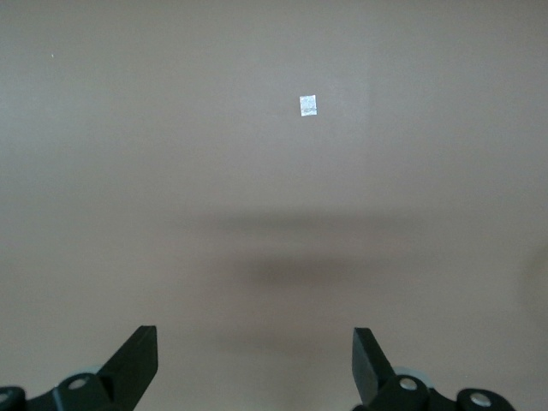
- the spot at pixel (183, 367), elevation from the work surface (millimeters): 0
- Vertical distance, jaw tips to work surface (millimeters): 382
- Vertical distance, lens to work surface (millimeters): 532
